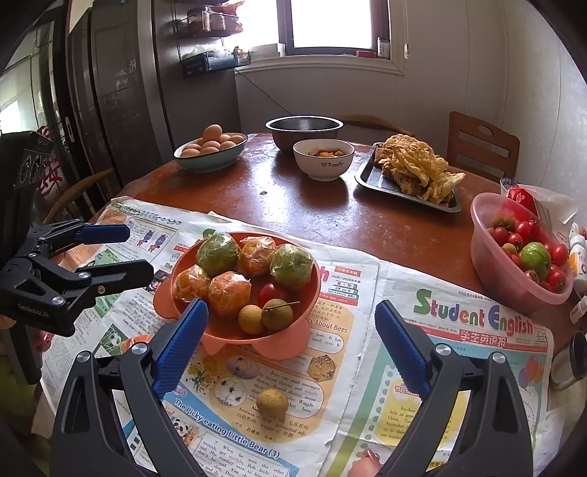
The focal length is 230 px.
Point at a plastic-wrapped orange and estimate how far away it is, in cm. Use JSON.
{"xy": [229, 290], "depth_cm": 18.8}
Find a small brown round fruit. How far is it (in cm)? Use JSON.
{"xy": [272, 401], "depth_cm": 13.2}
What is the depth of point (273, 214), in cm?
33.5
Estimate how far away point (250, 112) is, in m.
1.129
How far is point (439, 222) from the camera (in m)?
0.306
